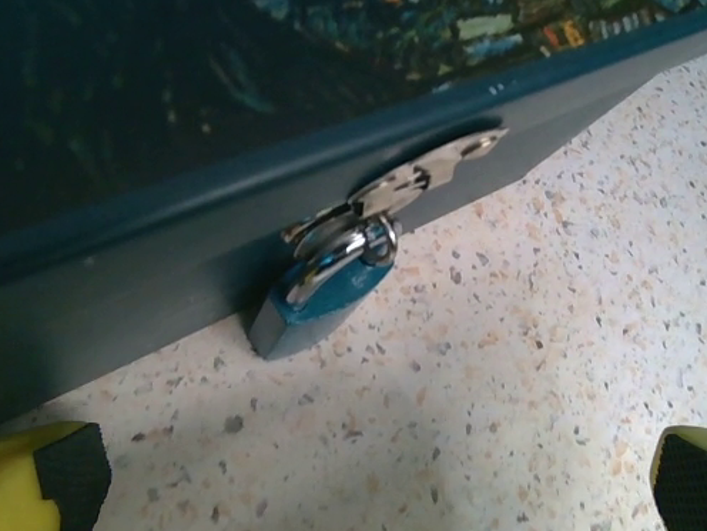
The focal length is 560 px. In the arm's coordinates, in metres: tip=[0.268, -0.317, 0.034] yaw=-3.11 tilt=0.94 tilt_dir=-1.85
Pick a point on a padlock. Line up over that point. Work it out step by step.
Padlock: at (327, 296)
Where the gripper would land: (333, 459)
Offset right in the picture ≈ -0.011 m
Offset up in the picture ≈ 0.025 m
Picture right, in the arm's axes = (cos(yaw), sin(yaw)) = (cos(-3.11), sin(-3.11)) = (-1.000, -0.032)
Picture up, in the arm's axes = (-sin(yaw), cos(yaw)) = (0.032, -1.000)
Move = offset right · picture right + offset up · picture up = -0.011 · (-1.000, -0.032) + 0.025 · (0.032, -1.000) = (0.012, -0.025) m
New position = tip + move = (0.268, -0.317) + (0.012, -0.025) = (0.280, -0.342) m
Length of the move = √(0.012² + (-0.025)²) = 0.028 m
Lined up to begin with (within 0.02 m)? 0.028 ≥ 0.02, so no
